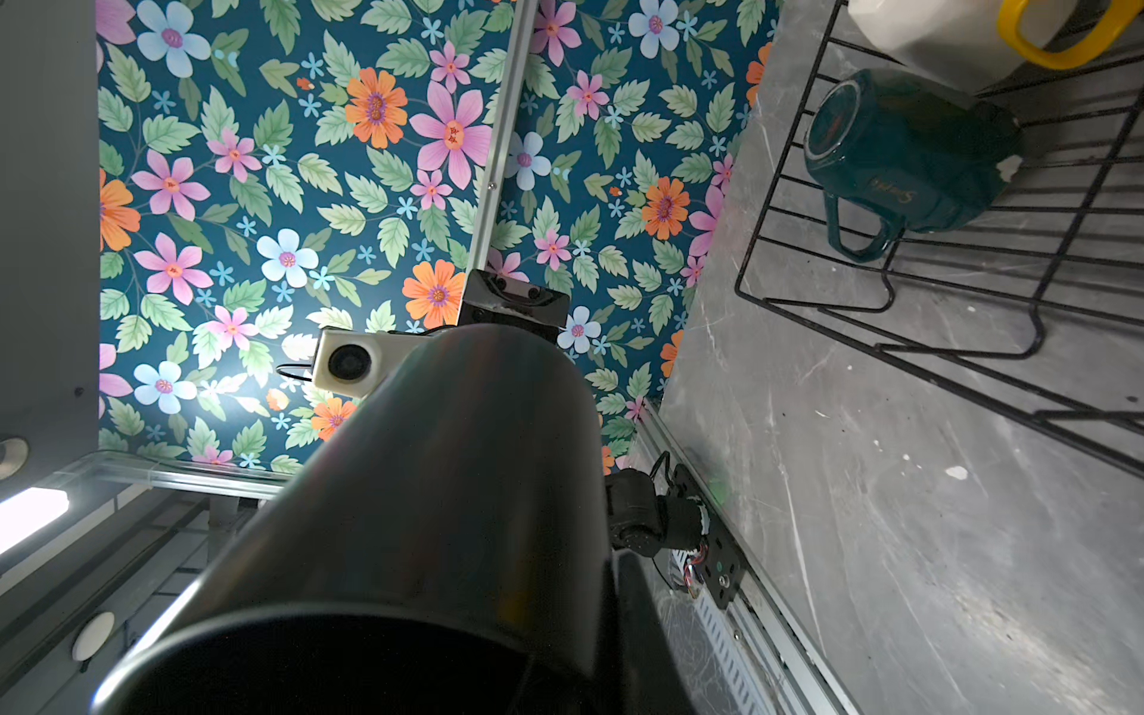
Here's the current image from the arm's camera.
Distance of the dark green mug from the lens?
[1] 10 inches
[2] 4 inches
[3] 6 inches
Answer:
1
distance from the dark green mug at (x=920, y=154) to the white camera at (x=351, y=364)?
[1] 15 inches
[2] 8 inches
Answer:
1
